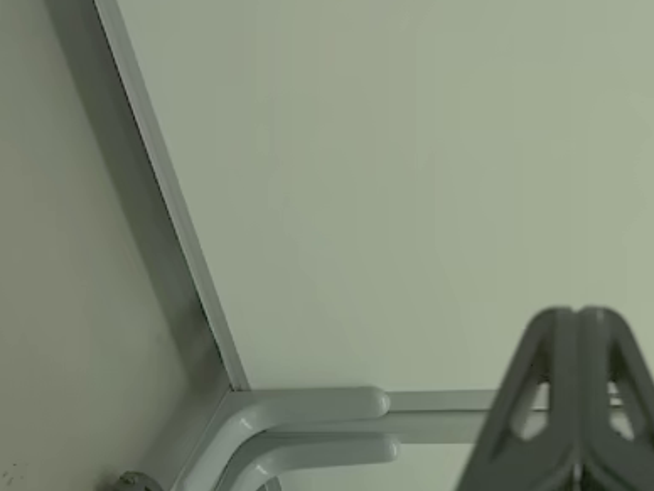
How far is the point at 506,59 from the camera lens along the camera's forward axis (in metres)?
0.710

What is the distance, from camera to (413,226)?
821 mm

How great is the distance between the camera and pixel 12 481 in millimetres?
761

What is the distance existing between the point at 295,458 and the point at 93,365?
256 millimetres

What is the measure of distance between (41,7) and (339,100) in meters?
0.277

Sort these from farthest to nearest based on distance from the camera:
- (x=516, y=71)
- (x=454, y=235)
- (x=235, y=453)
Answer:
1. (x=235, y=453)
2. (x=454, y=235)
3. (x=516, y=71)

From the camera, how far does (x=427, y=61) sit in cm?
73.4

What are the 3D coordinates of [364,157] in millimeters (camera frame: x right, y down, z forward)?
(38, -83, 798)

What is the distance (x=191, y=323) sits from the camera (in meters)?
1.041

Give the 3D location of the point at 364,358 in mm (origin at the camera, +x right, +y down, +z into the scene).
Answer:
(43, 123, 921)

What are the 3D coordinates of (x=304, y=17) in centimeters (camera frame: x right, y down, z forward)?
(-1.5, -19.5, 74.8)

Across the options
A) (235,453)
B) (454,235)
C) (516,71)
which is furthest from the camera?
(235,453)

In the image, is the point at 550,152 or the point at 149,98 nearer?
the point at 550,152

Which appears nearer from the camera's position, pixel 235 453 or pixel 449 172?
pixel 449 172

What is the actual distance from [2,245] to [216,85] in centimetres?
22.3

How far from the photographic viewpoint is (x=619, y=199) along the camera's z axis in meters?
0.742

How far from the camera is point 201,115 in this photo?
2.709 ft

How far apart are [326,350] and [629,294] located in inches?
13.26

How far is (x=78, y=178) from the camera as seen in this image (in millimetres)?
867

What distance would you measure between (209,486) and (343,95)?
430 millimetres

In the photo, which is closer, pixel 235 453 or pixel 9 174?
pixel 9 174

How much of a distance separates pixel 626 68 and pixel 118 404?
0.597 metres

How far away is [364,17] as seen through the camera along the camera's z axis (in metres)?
0.731
